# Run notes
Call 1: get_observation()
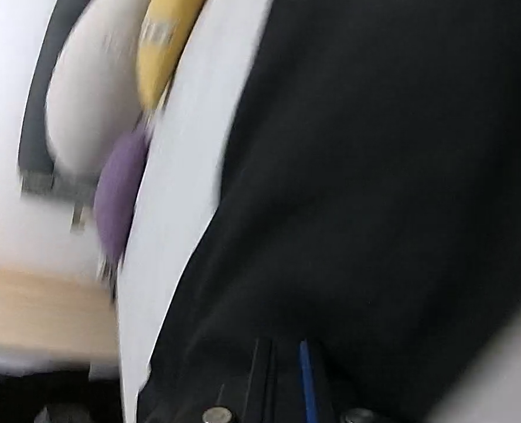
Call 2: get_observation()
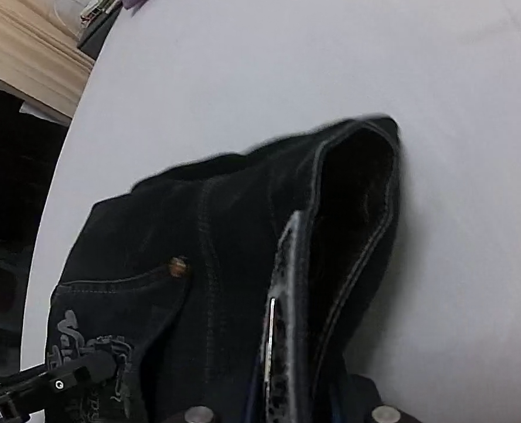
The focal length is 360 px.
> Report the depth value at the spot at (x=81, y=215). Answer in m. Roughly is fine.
Around 0.5 m.
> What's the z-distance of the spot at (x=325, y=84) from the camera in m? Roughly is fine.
It's about 0.3 m away.
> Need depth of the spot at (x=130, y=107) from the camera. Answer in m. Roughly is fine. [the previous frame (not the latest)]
It's 1.4 m away.
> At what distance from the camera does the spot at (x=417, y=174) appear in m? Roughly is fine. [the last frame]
0.2 m or so.
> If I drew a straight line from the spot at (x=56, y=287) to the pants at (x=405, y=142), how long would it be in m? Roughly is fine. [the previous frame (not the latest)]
About 2.9 m, straight-line.
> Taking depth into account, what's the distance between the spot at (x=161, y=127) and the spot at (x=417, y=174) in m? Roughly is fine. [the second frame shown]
Just about 0.3 m.
